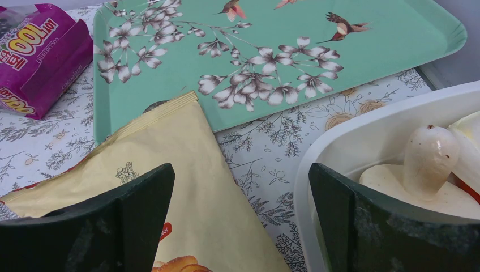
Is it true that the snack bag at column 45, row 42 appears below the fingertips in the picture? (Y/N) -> N
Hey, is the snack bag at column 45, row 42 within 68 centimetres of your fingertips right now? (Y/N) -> Y
